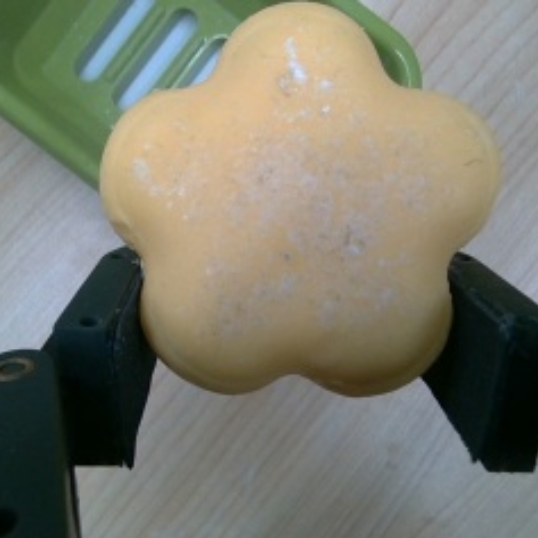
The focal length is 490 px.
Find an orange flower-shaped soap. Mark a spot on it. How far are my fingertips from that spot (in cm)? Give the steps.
Where the fingertips would meet: pixel (278, 281), depth ≈ 11.2 cm
Orange flower-shaped soap: pixel (298, 175), depth ≈ 6.9 cm
Ahead = object depth - fingertip depth = 6.9 - 11.2 = -4.3 cm
Right of the fingertips ≈ -0.1 cm
Down from the fingertips ≈ -1.5 cm
Distance = √(ahead² + right² + down²) = √((-4.3)² + (-0.1)² + (-1.5)²) = 4.6 cm
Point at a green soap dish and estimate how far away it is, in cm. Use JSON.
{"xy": [64, 60], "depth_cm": 17.0}
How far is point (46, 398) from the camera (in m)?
0.064
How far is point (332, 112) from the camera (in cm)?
6.8
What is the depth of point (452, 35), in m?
0.182
